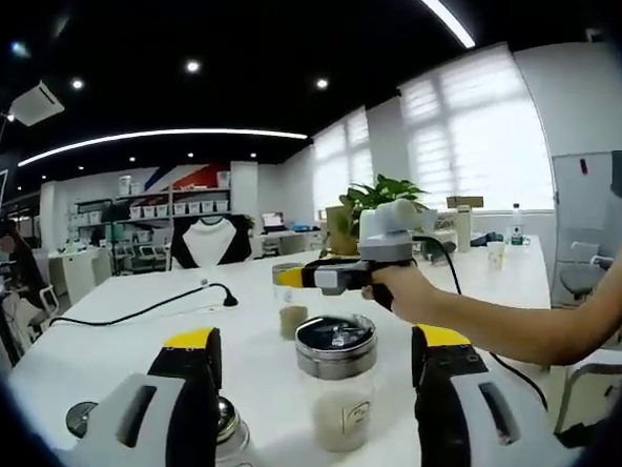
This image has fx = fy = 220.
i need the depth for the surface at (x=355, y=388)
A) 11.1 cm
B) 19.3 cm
A
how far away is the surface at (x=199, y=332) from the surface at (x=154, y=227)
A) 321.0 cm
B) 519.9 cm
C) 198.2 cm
B
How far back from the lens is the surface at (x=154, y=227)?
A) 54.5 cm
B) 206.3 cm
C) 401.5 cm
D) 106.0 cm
C
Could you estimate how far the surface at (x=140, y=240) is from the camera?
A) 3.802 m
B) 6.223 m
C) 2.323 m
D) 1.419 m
A
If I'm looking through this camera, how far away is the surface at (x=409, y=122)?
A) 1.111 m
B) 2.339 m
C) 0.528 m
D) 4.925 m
B
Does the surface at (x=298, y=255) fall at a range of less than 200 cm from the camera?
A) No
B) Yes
B
